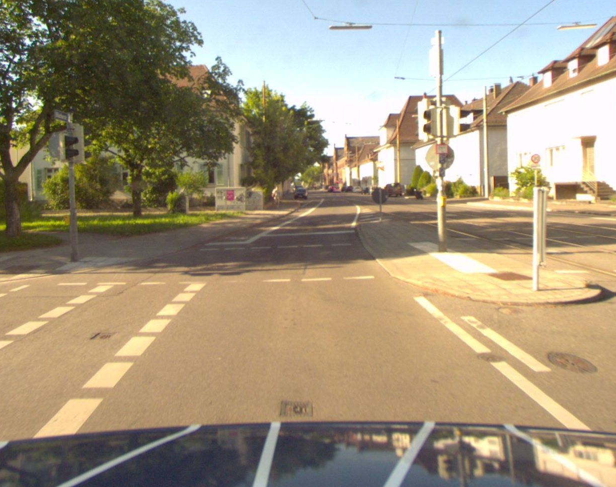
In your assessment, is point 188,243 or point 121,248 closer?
point 121,248

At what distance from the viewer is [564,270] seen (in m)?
8.73

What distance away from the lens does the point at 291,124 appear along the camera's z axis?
48.0 m

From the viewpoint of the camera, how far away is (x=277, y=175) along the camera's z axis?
38410 mm

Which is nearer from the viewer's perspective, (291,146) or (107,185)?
(107,185)

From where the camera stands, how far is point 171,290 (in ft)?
25.3

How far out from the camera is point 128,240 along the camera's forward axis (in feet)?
46.2

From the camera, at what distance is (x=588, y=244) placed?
39.1ft

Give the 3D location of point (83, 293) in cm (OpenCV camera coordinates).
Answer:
(-385, 83, 757)

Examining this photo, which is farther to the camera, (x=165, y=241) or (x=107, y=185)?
(x=107, y=185)

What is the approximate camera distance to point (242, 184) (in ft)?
122

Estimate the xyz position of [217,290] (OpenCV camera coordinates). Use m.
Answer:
(-1.55, 0.76, 7.67)

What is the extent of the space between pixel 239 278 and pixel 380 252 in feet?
12.8

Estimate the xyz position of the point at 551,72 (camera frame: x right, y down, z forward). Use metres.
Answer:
(18.04, -12.88, 34.24)

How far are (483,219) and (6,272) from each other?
17.0 metres

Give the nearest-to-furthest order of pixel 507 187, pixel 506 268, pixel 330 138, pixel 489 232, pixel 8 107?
pixel 506 268
pixel 8 107
pixel 489 232
pixel 507 187
pixel 330 138

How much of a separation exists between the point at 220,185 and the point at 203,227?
16.5m

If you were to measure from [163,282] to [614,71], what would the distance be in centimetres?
2782

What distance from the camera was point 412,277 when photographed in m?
8.14

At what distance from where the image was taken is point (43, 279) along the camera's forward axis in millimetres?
8763

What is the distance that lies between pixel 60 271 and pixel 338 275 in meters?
5.93

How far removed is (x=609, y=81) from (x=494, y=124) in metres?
18.4

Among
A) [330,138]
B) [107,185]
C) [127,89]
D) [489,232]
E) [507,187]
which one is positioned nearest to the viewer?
[127,89]
